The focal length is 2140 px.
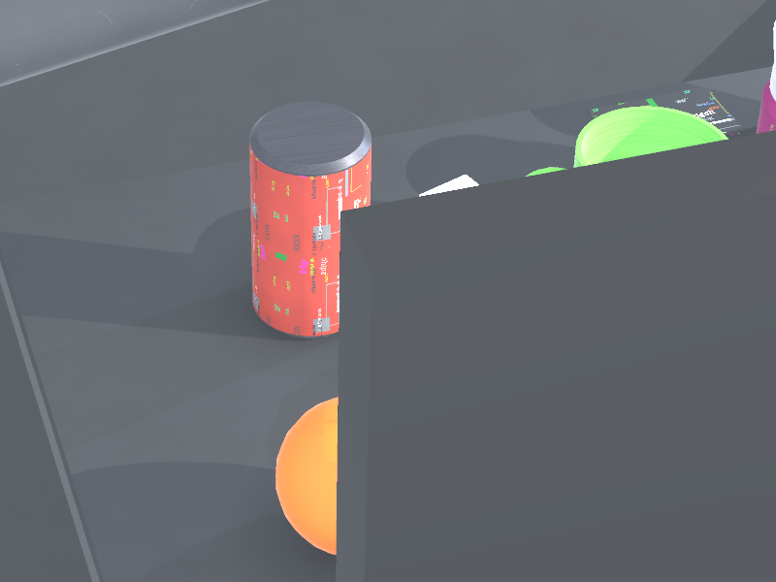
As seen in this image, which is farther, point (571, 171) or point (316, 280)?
point (316, 280)

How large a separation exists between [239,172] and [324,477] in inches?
13.42

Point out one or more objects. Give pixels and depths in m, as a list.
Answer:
- can (303, 210): 1.145 m

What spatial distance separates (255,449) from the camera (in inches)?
44.81

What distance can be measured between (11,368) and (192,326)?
607 mm

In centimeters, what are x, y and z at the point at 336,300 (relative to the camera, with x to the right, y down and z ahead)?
(-2.9, 0.5, 119.0)

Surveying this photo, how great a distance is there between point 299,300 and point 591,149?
7.29 inches

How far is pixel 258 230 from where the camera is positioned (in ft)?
3.85

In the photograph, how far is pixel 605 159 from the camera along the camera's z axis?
48.02 inches

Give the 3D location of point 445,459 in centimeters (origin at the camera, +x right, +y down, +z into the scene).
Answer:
(1.2, 3.5, 44.6)

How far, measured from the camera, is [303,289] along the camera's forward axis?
3.872 ft

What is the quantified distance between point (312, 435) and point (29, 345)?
0.746 feet

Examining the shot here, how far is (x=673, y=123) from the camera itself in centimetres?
120.8

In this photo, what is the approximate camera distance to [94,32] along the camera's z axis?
0.71 m

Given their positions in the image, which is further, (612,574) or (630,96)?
(630,96)

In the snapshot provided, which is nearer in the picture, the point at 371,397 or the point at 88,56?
the point at 371,397

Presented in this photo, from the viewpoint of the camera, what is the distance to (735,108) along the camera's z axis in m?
1.39

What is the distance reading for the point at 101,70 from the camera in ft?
5.34
